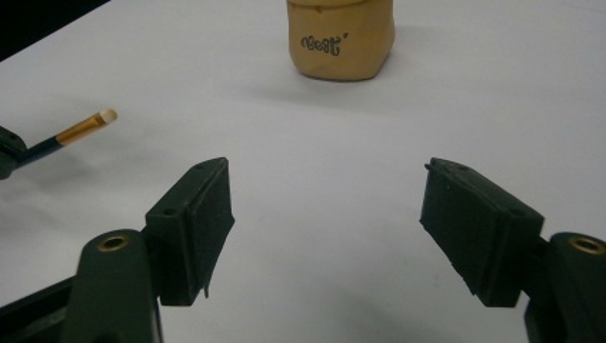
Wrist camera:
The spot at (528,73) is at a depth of 20.7cm.
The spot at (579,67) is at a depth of 20.1cm.
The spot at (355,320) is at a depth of 12.8cm.
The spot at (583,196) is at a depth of 14.2cm.
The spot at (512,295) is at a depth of 7.4cm.
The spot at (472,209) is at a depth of 7.9cm.
